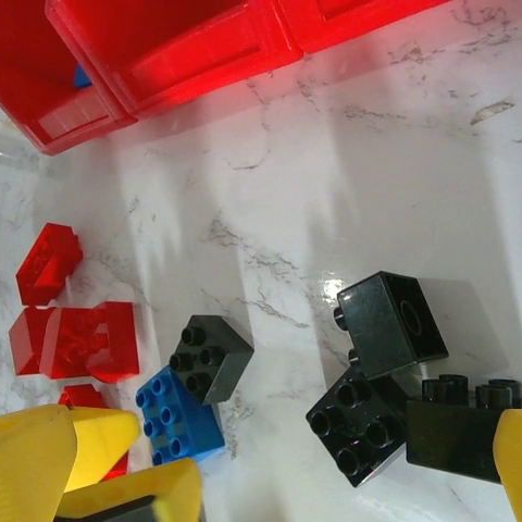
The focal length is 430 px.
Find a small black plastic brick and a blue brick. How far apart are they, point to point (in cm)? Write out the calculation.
Small black plastic brick: pixel (211, 358), depth ≈ 19.7 cm
Blue brick: pixel (182, 429), depth ≈ 21.0 cm
Difference across the image ≈ 4.1 cm
Depth difference = 21.0 - 19.7 = 1.3 cm
Distance = sqrt(difference across the image^2 + depth difference^2) = sqrt(4.1^2 + 1.3^2) = 4.3 cm
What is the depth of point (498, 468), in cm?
9.3
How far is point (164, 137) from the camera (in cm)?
27.8
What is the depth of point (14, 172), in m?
0.437
